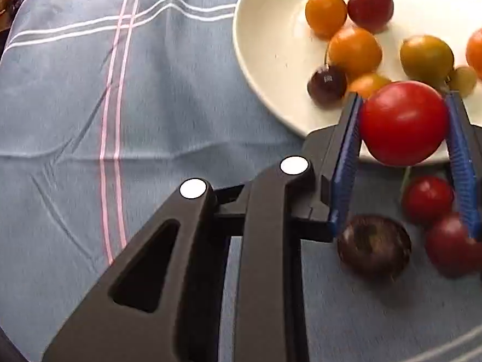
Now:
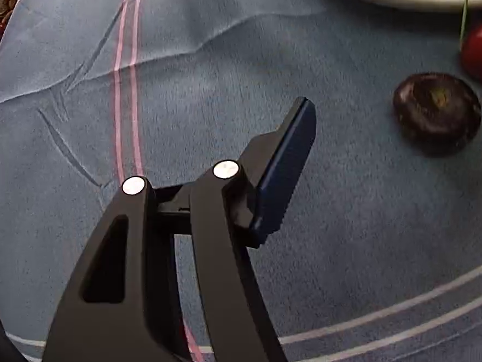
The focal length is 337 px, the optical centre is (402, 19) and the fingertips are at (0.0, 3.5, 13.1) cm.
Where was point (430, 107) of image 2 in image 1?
[367, 249]
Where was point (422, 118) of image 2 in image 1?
[359, 257]
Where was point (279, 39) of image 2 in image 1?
[245, 167]
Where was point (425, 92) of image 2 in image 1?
[364, 236]
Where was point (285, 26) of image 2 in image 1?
[250, 155]
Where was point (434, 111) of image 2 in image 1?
[369, 253]
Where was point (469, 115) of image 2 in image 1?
[398, 257]
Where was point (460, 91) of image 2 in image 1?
[394, 237]
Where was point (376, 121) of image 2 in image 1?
[322, 252]
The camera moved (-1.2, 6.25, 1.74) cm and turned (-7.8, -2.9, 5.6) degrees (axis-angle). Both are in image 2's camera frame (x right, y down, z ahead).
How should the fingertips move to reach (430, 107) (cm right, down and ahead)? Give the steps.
Same point in image 1: (367, 249)
Lens distortion: too large to triangulate
Depth by eye ≈ 14.6 cm
Right of the camera = (x − centre x) × depth / focal length = (430 − 402) × 14.6 / 337 = 1.2 cm
Down from the camera = (y − centre y) × depth / focal length = (107 − 19) × 14.6 / 337 = 3.8 cm
Offset = (right, down, depth) − fingertips = (1.2, 3.8, 14.6) − (0.0, 3.5, 13.1) = (1.2, 0.3, 1.5) cm
Is that point where the fingertips would close? maybe
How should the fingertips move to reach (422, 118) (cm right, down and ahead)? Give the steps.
Same point in image 1: (359, 257)
Lens distortion: too large to triangulate
Depth by eye ≈ 14.1 cm
Right of the camera ≈ 0.9 cm
Down from the camera ≈ 4.3 cm
Offset = (right, down, depth) − fingertips = (0.9, 4.3, 14.1) − (0.0, 3.5, 13.1) = (0.9, 0.8, 1.0) cm
Is that point where the fingertips would close? maybe
